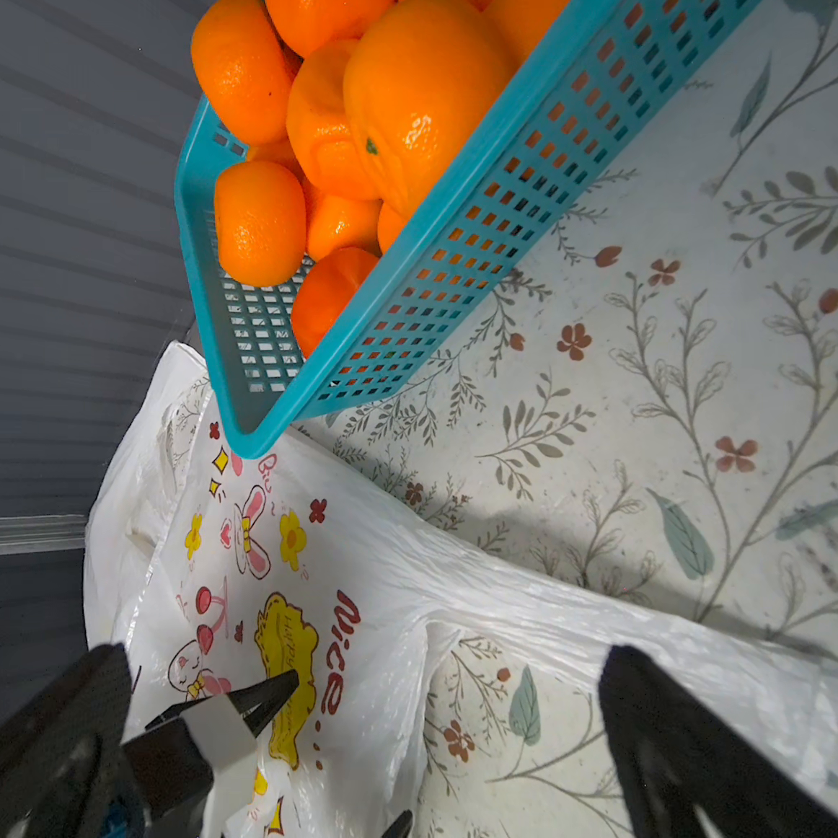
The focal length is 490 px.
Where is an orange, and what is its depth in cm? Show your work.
Location: (244, 67)
Endpoints: (207, 95), (284, 48)
Span in the image = sqrt((284 - 207)^2 + (95 - 48)^2) = 90 px
Physical span: about 5.2 cm
Depth = focal length * physical span / span in the image = 490 * 5.2 / 90 = 28.3 cm
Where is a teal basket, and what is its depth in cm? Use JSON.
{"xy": [638, 31], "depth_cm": 16.4}
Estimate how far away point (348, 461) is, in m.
0.35
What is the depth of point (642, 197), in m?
0.21
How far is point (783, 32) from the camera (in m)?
0.18
